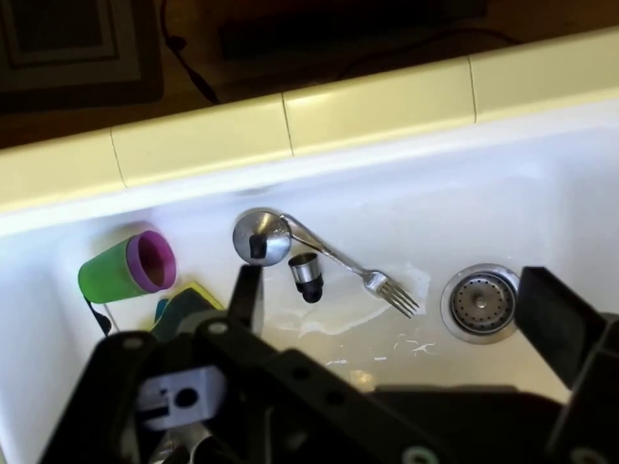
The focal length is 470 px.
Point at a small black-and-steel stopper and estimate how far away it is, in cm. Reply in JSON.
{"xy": [305, 278], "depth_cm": 59.2}
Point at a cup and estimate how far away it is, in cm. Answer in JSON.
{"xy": [109, 276], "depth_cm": 56.5}
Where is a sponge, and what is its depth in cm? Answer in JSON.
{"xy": [186, 312], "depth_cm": 62.2}
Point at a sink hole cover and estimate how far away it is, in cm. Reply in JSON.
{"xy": [482, 302], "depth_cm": 62.6}
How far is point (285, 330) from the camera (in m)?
0.65
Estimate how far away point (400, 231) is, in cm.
60.3
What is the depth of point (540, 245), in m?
0.60
